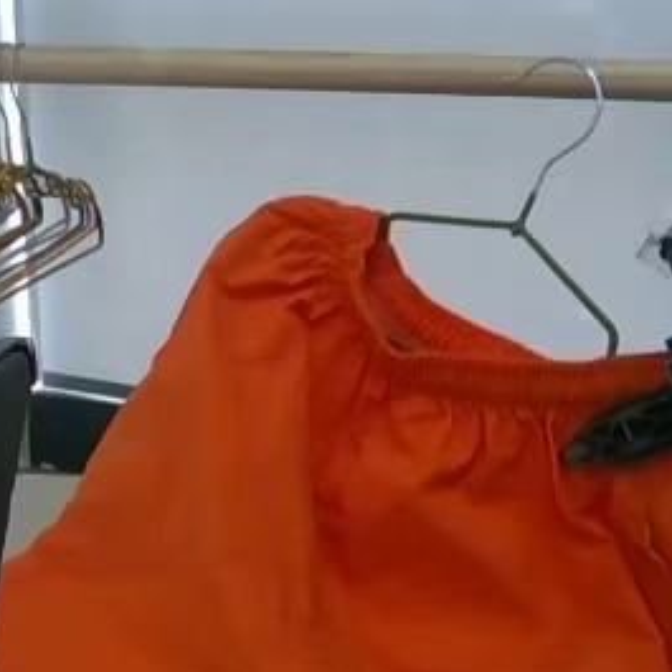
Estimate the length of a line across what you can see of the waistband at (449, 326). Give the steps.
Actual size ≈ 12.9 cm
Edges: (344, 274), (605, 404)
Size in pixels = √((605 − 344)² + (404 − 274)²) = 292 px
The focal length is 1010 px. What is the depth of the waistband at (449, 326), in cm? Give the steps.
Depth = focal length × actual size / size in pixels = 1010 × 12.9 / 292 = 44.6 cm
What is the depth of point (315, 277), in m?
0.461
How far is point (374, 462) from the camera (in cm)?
45.8
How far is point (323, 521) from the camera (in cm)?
46.1
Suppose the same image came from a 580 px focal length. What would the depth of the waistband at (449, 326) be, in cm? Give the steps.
Depth = focal length × actual size / size in pixels = 580 × 12.9 / 292 = 25.6 cm
